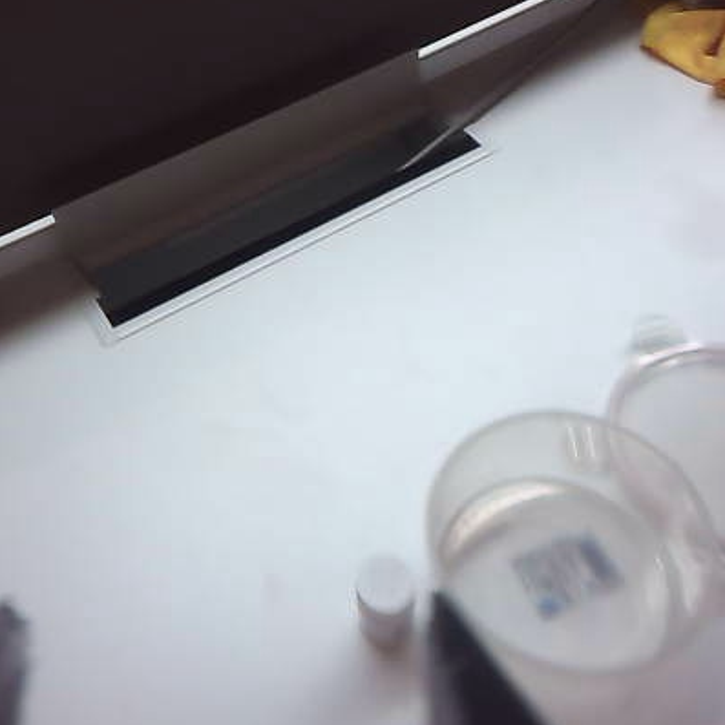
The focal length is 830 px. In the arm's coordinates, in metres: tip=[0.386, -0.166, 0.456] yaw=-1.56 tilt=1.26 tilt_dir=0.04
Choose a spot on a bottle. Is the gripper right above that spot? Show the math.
Bottle: at (386, 598)
Spot straight below the gripper: below the picture
Offset right in the picture ≈ 0.020 m
Offset up in the picture ≈ 0.154 m
Picture right, in the arm's axes = (cos(yaw), sin(yaw)) = (cos(-1.56), sin(-1.56)) = (0.011, -1.000)
Picture up, in the arm's axes = (-sin(yaw), cos(yaw)) = (1.000, 0.011)
Move = offset right * picture right + offset up * picture up = 0.020 * (0.011, -1.000) + 0.154 * (1.000, 0.011) = (0.154, -0.018) m
Goal = tip + move = (0.386, -0.166) + (0.154, -0.018) = (0.540, -0.184) m
Distance to move = sqrt(0.154^2 + (-0.018)^2) = 0.155 m
Lined up (within 0.02 m)? 0.155 >= 0.02, so no
